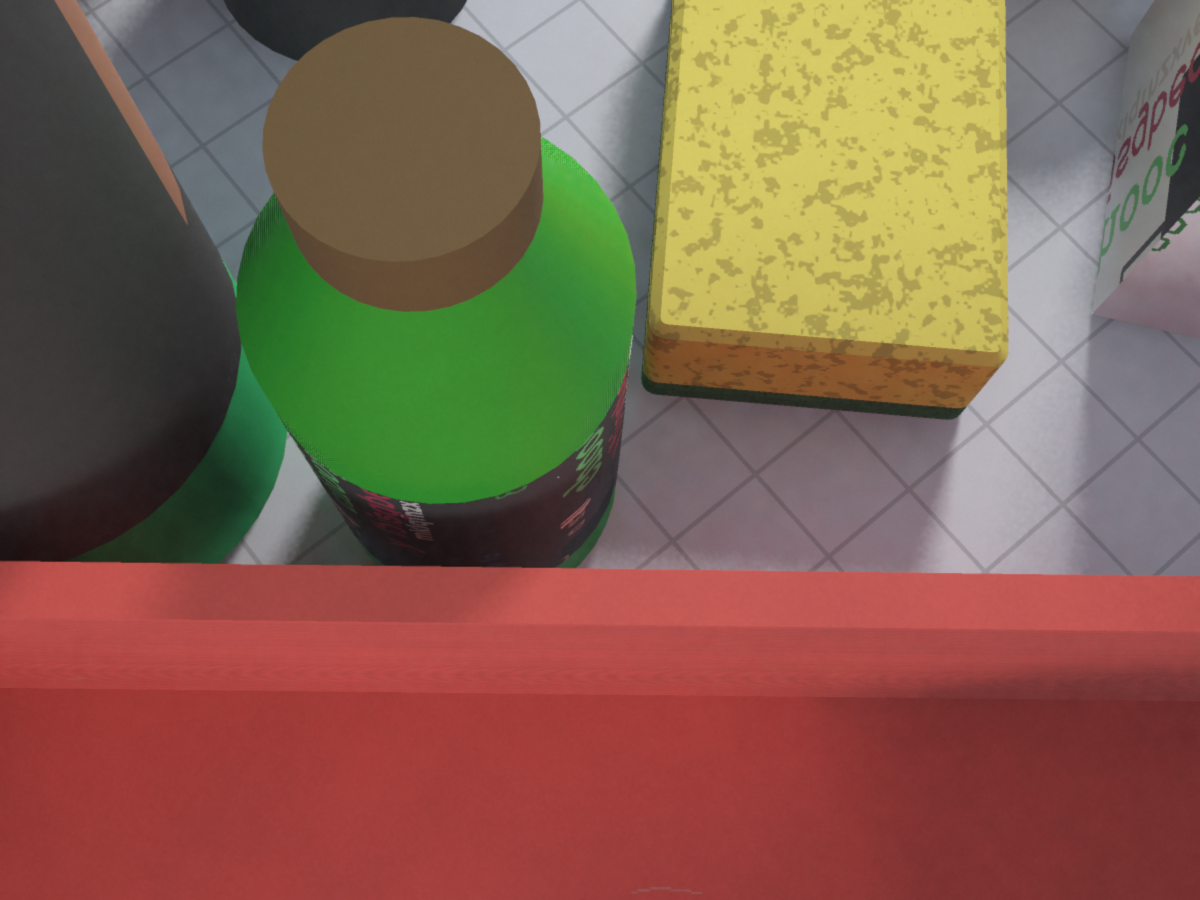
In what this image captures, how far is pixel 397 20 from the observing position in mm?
148

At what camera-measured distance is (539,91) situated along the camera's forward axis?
291 mm

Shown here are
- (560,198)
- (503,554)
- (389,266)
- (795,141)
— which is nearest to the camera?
(389,266)

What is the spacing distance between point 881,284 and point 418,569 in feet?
0.355

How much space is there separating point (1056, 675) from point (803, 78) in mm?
120

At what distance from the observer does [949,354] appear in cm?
24.0

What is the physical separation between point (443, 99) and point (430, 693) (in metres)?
0.133

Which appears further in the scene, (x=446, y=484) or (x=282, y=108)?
(x=446, y=484)

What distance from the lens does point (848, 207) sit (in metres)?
0.248

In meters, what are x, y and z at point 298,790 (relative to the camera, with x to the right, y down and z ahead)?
(-0.055, 0.062, 0.243)

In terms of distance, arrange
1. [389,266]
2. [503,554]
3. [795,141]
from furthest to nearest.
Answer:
[795,141]
[503,554]
[389,266]

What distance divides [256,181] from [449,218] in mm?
157

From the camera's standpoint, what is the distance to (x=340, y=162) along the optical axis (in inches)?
5.63

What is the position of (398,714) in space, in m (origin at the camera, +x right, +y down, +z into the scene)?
(-0.037, 0.049, 0.247)

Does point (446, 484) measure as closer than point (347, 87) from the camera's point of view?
No

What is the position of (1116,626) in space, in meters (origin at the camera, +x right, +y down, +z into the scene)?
(0.070, 0.024, 0.182)

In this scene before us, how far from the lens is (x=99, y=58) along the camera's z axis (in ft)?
0.544

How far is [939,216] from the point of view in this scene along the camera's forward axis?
0.248 metres

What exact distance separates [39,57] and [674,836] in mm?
166

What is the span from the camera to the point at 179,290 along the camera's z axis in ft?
0.636

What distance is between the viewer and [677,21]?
261mm

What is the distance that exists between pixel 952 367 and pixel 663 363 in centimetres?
5.3

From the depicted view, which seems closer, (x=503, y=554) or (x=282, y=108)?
(x=282, y=108)
